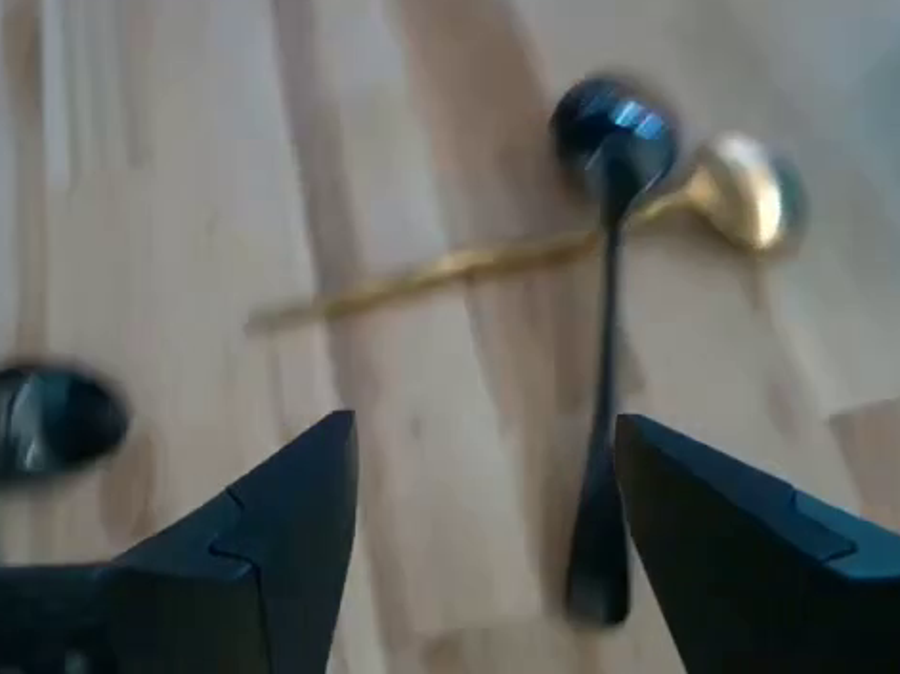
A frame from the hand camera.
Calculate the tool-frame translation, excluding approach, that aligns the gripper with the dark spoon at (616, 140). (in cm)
right by 4.2cm, then up by 4.4cm
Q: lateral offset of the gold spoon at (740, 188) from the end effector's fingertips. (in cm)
right by 7.8cm
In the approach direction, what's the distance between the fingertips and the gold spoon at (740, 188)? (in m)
0.092m
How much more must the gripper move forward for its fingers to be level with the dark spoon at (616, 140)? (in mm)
103mm
